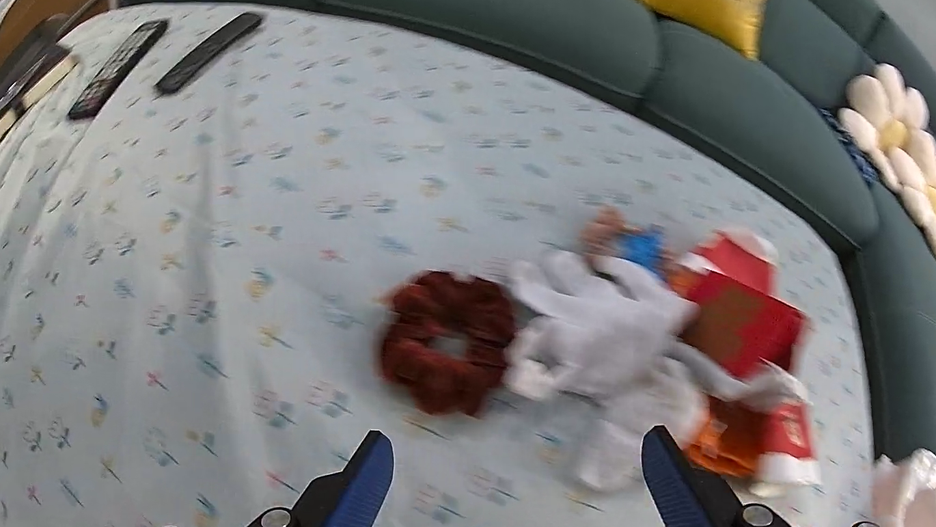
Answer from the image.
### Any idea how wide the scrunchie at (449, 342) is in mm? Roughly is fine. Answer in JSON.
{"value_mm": 67}

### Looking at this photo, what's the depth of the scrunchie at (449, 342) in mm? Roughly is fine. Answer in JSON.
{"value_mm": 226}

